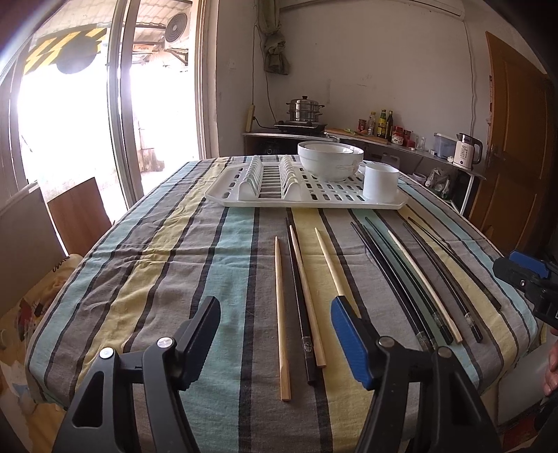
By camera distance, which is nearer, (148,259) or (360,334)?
(360,334)

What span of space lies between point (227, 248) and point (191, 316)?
105 mm

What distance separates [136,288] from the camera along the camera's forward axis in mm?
196

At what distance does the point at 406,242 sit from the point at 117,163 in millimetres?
1294

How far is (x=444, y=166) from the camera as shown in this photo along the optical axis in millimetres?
1195

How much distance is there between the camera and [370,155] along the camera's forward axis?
1.54 m

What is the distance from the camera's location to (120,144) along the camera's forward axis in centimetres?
83.6

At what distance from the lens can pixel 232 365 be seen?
0.454 feet

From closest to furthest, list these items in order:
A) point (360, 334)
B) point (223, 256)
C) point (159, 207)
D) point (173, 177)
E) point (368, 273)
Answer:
point (360, 334)
point (368, 273)
point (223, 256)
point (159, 207)
point (173, 177)

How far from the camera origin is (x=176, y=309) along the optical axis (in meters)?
0.18

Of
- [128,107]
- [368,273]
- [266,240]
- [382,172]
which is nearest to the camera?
[368,273]

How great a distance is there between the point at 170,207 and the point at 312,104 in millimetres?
1491

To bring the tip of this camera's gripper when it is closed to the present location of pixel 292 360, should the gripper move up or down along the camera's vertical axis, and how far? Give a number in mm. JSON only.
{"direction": "down", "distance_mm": 52}

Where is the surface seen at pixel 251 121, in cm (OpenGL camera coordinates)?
(-19.7, 97.6, -149.7)

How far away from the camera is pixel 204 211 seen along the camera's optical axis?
346 mm

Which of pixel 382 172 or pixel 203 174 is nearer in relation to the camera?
pixel 382 172

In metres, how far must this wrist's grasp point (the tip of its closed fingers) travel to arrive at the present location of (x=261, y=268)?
0.10

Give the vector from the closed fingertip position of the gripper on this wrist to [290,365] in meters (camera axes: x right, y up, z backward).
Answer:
(0.011, -0.055, -0.009)

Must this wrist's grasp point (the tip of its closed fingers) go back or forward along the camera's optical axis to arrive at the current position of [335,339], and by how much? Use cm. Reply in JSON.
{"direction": "forward", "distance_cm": 2.8}

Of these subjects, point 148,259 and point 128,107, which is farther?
point 128,107

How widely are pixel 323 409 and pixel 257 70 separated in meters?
1.99

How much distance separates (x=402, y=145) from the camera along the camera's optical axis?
4.376 ft

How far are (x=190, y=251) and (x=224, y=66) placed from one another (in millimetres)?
1535

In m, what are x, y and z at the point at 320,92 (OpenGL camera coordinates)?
(0.388, 1.326, -1.512)

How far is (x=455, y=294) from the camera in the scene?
18.7 centimetres

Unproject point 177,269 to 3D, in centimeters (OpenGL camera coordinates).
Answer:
(-11.3, -2.9, -22.5)
